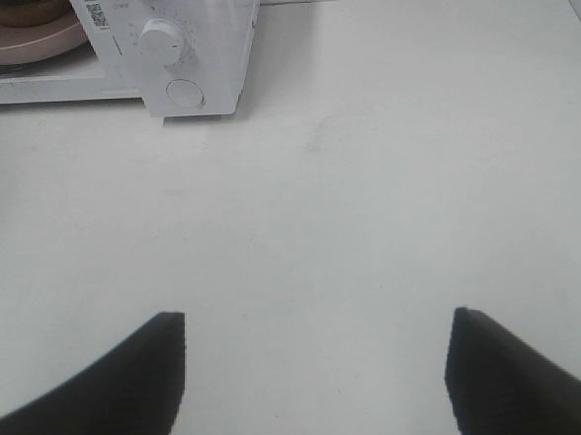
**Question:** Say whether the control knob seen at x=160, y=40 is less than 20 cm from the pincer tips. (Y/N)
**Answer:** N

